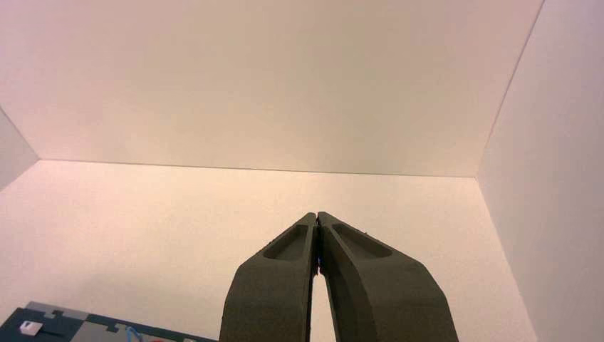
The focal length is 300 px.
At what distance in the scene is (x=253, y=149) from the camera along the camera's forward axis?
27.58 inches

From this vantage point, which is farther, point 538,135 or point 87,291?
point 87,291

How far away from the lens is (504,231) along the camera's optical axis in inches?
20.95

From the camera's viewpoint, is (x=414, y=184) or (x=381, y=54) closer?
(x=381, y=54)

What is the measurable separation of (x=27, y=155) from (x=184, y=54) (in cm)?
57.9

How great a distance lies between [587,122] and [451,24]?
0.773 ft

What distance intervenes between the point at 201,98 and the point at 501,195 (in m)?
0.617

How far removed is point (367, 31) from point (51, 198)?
0.788 meters

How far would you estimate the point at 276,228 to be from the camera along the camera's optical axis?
0.597 metres

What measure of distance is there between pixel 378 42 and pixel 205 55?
31.8 centimetres

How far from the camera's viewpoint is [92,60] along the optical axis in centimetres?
61.7

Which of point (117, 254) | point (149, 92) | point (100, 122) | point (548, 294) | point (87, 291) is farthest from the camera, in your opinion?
point (100, 122)

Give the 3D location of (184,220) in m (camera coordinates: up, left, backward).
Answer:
(-0.101, 0.242, -0.630)

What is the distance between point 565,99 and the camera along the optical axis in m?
0.411

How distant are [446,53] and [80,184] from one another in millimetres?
856

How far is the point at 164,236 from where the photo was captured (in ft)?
1.974

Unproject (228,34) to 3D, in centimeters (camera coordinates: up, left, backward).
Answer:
(24.7, 12.9, -54.1)

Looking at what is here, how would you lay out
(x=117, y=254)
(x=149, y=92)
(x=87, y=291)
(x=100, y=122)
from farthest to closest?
(x=100, y=122) → (x=149, y=92) → (x=117, y=254) → (x=87, y=291)

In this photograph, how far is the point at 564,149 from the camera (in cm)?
41.2

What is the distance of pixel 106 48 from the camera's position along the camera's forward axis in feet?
1.947

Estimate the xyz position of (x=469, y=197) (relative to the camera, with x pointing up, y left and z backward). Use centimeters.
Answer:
(-5.2, -34.7, -61.6)

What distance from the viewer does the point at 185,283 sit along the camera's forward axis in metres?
0.523

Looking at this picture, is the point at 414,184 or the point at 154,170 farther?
the point at 154,170
